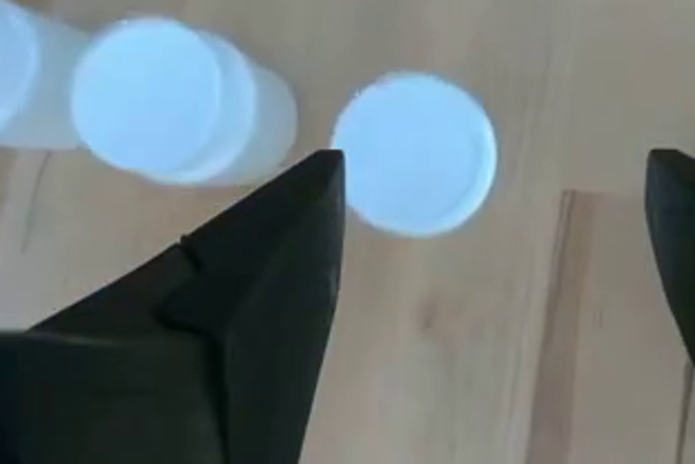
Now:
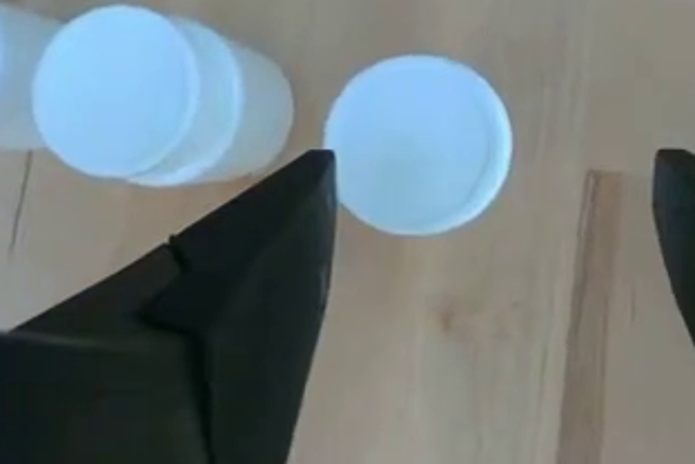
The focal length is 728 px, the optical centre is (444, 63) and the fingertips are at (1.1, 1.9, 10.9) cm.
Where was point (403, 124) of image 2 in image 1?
[402, 134]
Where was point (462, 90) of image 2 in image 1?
[453, 107]
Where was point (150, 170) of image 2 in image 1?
[175, 168]
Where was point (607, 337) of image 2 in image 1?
[576, 343]
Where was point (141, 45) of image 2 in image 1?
[173, 55]
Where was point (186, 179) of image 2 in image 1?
[200, 179]
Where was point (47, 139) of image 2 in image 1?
[83, 136]
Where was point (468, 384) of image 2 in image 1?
[446, 381]
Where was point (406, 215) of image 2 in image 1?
[402, 214]
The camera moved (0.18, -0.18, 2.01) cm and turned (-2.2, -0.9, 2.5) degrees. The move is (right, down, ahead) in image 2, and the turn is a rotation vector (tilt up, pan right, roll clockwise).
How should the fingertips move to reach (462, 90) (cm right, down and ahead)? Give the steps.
In image 1: (453, 107)
Lens distortion: small, but there's too little parallax to triangulate reliably
Depth ≈ 14.6 cm
Right of the camera = (x - centre x) * depth / focal length = (462 - 444) * 14.6 / 728 = 0.4 cm
Down from the camera = (y - centre y) * depth / focal length = (90 - 63) * 14.6 / 728 = 0.5 cm
From the fingertips = (right, down, depth) - fingertips = (0.4, 0.5, 14.6) - (1.1, 1.9, 10.9) = (-0.7, -1.4, 3.7) cm
If I closed now, would that point be between the fingertips? no
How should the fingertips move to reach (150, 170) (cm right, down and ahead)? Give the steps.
In image 1: (175, 168)
Lens distortion: small
Without the rotation = (175, 168) rotated by (2.2, 0.9, -2.5) degrees = (193, 150)
Shift in x = 193 - 150 = 43 px
Pixels from centre = 193 - 444 = -251 px
Depth = (focal length * move right - pixels from centre * move ahead) / shift = (728 * 0.18 - (-251) * 2.01) / 43 = (131.04 - (-504.51)) / 43 = 635.55 / 43 = 14.8 cm
Right of the camera = (x - centre x) * depth / focal length = (150 - 444) * 14.8 / 728 = -6.0 cm
Down from the camera = (y - centre y) * depth / focal length = (170 - 63) * 14.8 / 728 = 2.2 cm
From the fingertips = (right, down, depth) - fingertips = (-6.0, 2.2, 14.8) - (1.1, 1.9, 10.9) = (-7.1, 0.3, 3.9) cm
If I closed now, would that point be between the fingertips? no
